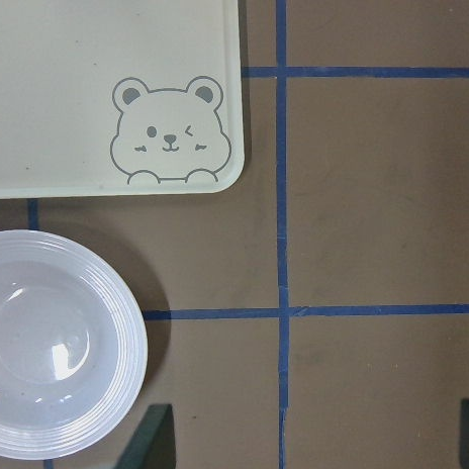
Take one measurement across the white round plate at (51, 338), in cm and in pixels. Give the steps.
Real size ≈ 21.9 cm
Edges: (50, 233), (50, 457)
Size in pixels = 457 − 233 = 224 px
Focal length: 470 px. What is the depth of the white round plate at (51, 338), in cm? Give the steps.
Depth = focal length × real size / size in pixels = 470 × 21.9 / 224 = 46.0 cm
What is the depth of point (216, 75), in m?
0.45
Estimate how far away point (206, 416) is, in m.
0.49
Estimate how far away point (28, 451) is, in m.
0.45
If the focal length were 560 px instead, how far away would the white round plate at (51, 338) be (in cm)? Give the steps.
Depth = focal length × real size / size in pixels = 560 × 21.9 / 224 = 54.8 cm
